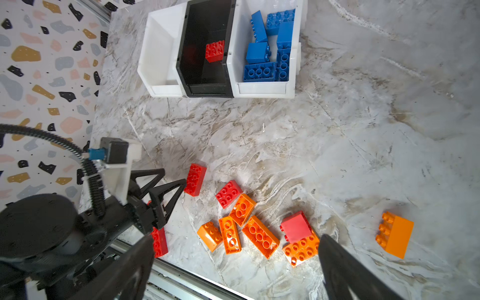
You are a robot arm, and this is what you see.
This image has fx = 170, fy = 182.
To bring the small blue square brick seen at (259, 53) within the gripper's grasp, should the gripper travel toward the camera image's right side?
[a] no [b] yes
b
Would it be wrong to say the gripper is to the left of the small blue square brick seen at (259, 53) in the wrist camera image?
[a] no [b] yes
a
